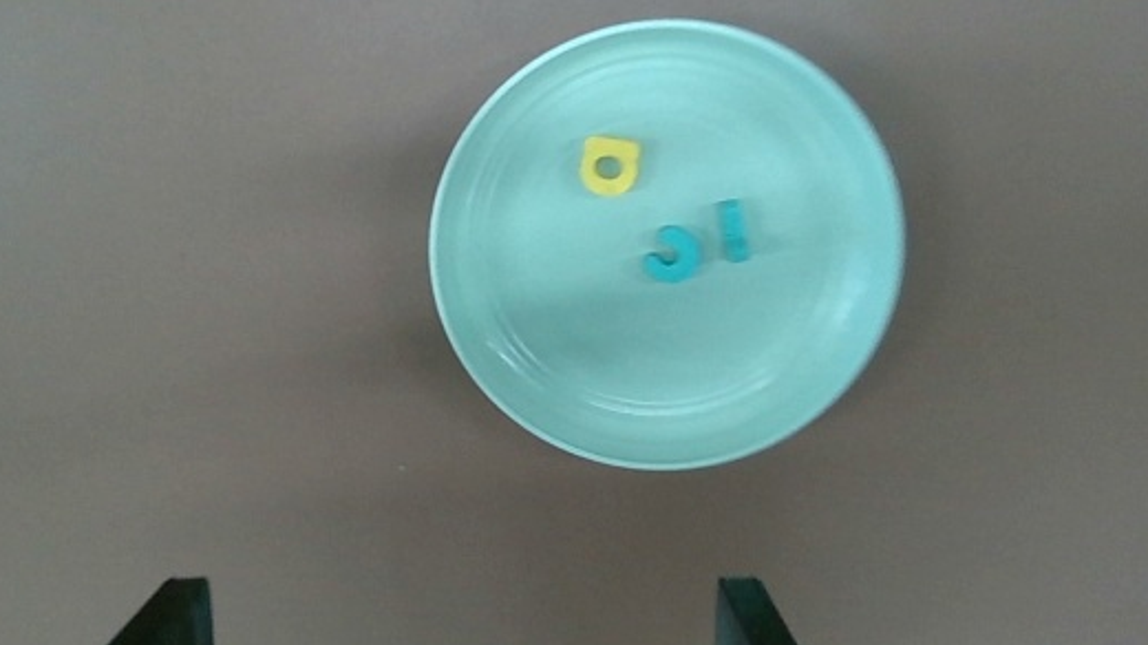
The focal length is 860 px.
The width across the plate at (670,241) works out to 19.7 centimetres.
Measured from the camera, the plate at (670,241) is 37.3 centimetres away.
